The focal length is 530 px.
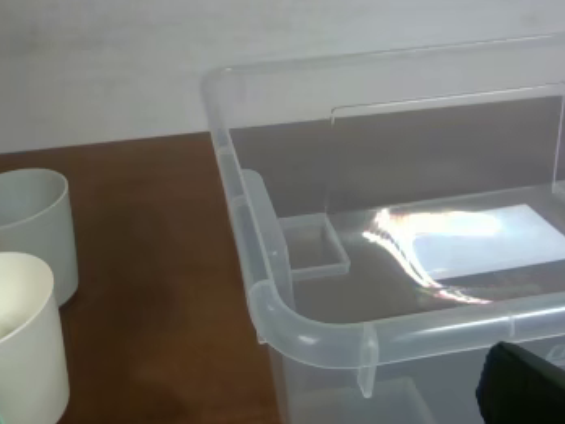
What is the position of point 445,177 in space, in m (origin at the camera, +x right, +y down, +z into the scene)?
(0.135, -0.029, 0.453)

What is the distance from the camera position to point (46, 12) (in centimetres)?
51.3

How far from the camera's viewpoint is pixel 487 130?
438mm

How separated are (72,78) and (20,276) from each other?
33.9cm

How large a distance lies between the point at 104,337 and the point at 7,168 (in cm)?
31.0

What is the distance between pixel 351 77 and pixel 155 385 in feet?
0.822

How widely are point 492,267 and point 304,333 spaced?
27.5cm

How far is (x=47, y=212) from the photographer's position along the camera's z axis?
1.047 feet

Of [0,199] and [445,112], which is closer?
[0,199]

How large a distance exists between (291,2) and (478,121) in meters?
0.244

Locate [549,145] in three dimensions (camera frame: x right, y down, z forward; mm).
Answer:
(221, -56, 456)

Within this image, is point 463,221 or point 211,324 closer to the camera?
point 211,324

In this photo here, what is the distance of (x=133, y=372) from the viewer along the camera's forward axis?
12.44 inches

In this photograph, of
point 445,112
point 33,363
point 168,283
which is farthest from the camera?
point 445,112

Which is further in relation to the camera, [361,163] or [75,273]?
[361,163]

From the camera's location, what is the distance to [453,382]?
0.191 metres

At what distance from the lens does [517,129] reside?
442mm

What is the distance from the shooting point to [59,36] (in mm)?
528

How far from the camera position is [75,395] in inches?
11.89

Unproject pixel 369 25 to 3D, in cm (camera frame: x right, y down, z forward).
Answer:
(9.5, -20.7, 58.6)

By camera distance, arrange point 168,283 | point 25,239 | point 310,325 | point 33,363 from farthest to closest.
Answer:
point 168,283
point 25,239
point 33,363
point 310,325

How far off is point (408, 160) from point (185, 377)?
246 millimetres

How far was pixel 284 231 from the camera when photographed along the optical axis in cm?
43.2
